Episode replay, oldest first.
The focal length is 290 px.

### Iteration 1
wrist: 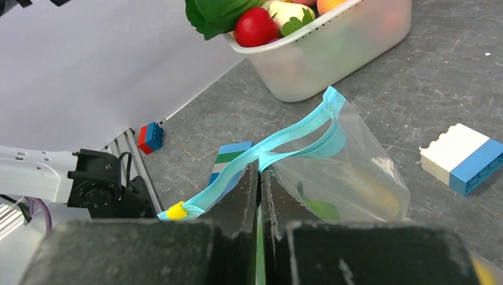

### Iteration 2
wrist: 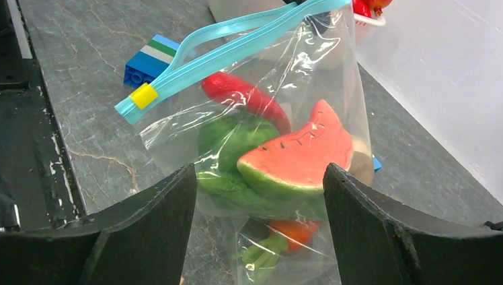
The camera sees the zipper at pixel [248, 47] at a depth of 0.185 metres.
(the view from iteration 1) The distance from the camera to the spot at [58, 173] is 0.417 metres.
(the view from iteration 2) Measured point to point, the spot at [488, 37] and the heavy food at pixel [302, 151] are 0.602 metres apart.
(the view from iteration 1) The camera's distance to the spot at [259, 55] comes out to 0.452 metres.
